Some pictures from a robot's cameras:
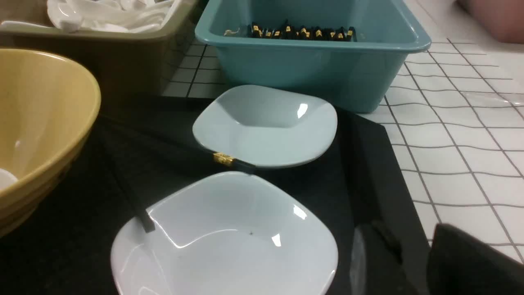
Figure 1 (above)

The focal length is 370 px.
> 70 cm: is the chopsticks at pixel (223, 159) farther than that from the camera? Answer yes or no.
no
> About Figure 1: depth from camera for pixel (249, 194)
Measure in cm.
roughly 28.1 cm
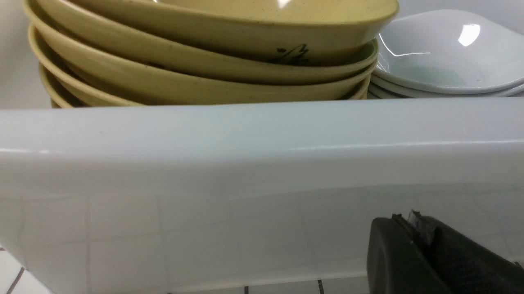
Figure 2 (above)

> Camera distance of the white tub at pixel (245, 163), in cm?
roughly 10.1 cm
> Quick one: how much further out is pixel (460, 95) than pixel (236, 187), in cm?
roughly 12.5 cm
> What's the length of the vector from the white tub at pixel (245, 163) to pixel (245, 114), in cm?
roughly 2.0 cm
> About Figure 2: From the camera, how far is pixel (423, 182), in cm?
roughly 11.9 cm
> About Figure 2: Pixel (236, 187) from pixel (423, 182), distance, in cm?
roughly 6.0 cm
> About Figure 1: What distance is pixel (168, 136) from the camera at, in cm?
roughly 37.6 cm
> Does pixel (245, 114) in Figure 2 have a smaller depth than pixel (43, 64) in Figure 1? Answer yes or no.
yes
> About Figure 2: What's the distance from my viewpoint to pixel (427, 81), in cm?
roughly 27.7 cm
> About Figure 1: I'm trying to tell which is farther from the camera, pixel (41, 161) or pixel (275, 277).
pixel (41, 161)
